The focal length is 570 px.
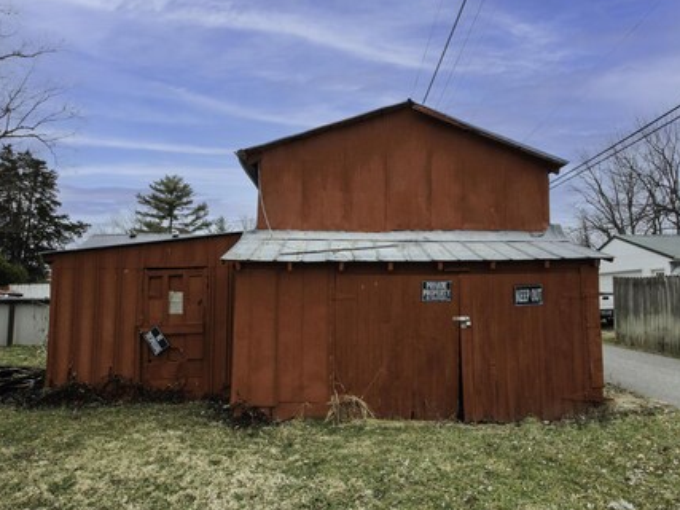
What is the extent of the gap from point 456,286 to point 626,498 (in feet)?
12.1

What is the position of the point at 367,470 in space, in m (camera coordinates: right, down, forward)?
(0.27, 2.20, 5.86)

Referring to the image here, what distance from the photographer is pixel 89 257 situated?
9.45 meters

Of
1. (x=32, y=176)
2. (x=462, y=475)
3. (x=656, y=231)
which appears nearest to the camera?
(x=462, y=475)

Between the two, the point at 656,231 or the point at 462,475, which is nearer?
the point at 462,475

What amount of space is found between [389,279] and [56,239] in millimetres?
46930

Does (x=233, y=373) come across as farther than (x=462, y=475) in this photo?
Yes

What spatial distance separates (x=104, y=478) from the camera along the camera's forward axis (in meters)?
5.56

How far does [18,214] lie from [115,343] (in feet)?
145

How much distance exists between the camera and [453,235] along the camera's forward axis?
9.70 metres

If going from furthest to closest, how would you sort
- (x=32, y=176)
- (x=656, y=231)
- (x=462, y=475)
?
1. (x=32, y=176)
2. (x=656, y=231)
3. (x=462, y=475)

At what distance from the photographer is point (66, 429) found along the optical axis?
289 inches

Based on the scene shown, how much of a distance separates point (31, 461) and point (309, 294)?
3981mm

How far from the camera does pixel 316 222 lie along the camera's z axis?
9.85 meters

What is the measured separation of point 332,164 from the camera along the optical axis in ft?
32.7

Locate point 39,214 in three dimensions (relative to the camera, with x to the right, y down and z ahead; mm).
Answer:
(-25517, -3443, 47342)

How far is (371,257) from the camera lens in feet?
27.3

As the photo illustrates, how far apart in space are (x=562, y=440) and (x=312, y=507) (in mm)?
3536

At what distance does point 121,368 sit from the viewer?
9.24 m

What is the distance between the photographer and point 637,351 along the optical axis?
52.8 feet

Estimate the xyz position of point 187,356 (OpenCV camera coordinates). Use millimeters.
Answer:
(-2539, 1675, 9377)

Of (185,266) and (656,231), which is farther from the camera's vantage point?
(656,231)

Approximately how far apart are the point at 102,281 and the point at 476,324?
6.06m
